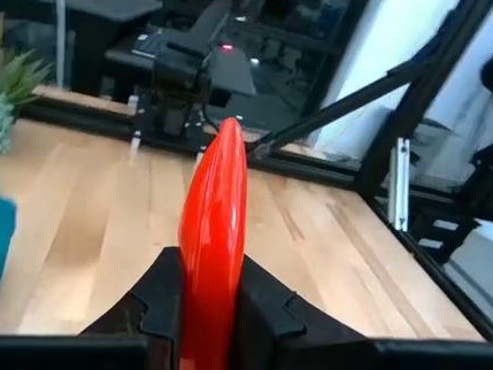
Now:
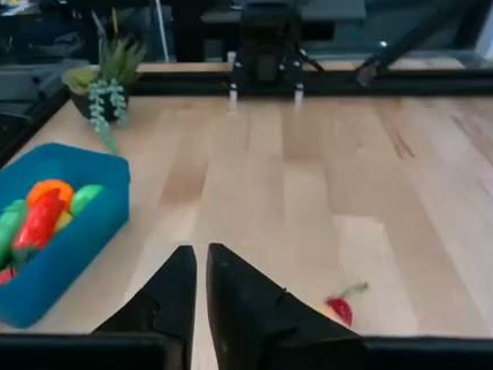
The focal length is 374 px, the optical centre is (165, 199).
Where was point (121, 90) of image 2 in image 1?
[10, 109]
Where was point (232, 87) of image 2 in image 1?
[136, 134]
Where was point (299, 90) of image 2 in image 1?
[201, 151]
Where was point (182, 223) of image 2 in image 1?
[75, 292]
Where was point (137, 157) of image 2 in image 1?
[19, 196]
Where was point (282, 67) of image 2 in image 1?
[187, 124]
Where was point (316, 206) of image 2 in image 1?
hidden
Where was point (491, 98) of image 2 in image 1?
[351, 192]
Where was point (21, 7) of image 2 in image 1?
out of view
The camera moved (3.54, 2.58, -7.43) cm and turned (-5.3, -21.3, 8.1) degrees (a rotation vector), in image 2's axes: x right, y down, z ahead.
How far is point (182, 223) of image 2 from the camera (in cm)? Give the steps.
Match in image 1: (75, 292)
Lens distortion: small
Without the rotation = (75, 292) rotated by (5.3, 21.3, -8.1) degrees = (227, 256)
Shift in x = 227 - 182 = 45 px
Pixels from centre = 227 - 165 = 62 px
Depth = (focal length × move right - pixels from centre × move ahead) / shift = (374 × 3.54 - 62 × (-7.43)) / 45 = (1323.96 - (-460.66)) / 45 = 1784.62 / 45 = 39.7 cm
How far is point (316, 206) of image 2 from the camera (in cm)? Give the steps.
Match in image 1: hidden, so can't triangulate
Depth by eye ≈ 40.3 cm
